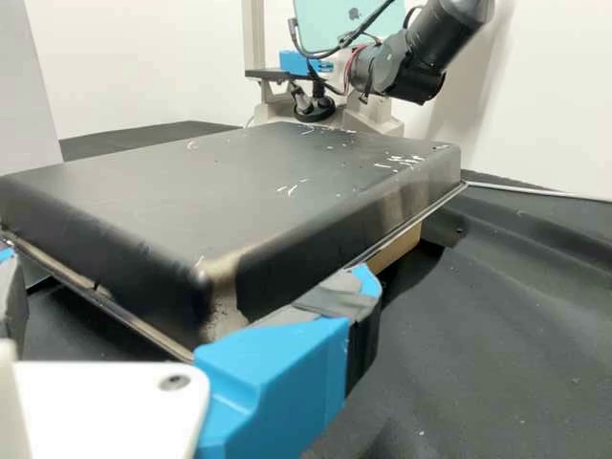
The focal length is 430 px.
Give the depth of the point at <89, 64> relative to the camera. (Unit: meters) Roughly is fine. 1.05
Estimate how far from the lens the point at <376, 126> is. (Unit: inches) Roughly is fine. 25
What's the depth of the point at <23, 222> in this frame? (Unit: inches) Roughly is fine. 13
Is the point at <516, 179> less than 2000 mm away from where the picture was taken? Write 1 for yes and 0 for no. 1
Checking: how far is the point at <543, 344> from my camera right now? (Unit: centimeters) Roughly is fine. 32
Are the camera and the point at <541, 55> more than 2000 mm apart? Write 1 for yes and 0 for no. 0
